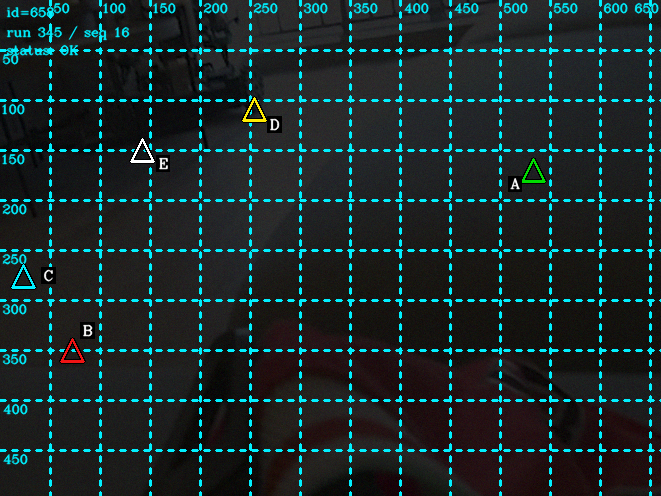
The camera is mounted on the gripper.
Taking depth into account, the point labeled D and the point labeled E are 0.6 meters apart.
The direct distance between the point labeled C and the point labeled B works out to 0.5 meters.
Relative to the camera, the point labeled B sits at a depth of 1.4 meters.
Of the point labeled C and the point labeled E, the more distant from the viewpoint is the point labeled E.
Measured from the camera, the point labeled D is 3.2 meters away.
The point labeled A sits 0.8 meters from the camera.
